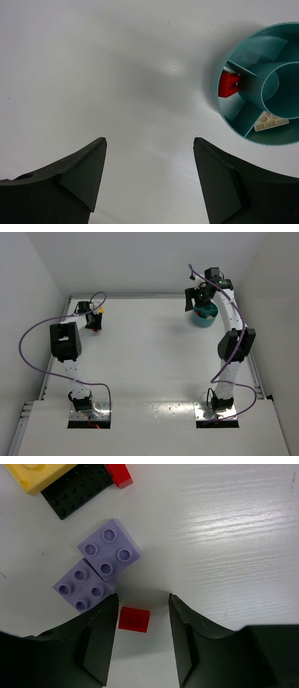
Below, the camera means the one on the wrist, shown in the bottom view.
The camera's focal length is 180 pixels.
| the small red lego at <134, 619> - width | 0.024 m |
